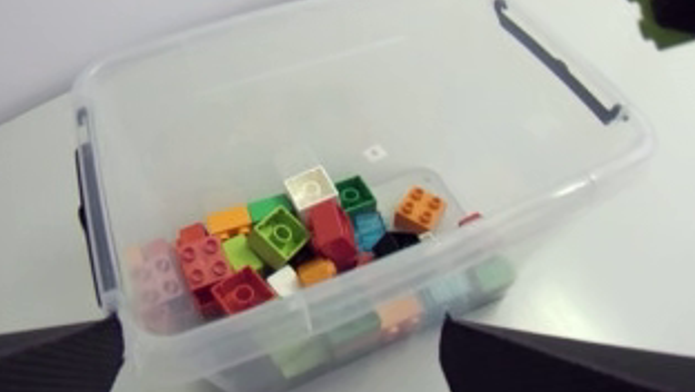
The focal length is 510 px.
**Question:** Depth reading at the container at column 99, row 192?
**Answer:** 210mm.

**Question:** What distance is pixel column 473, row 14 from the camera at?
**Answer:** 338mm.

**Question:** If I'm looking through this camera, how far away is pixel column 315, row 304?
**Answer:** 175mm.

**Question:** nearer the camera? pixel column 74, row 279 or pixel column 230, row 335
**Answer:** Pixel column 230, row 335.

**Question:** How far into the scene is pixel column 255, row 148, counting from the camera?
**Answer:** 346mm.

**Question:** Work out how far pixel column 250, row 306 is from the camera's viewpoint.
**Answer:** 321mm.

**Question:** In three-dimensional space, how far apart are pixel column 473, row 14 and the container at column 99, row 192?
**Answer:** 273mm.

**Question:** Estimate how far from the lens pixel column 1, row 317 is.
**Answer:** 336mm.

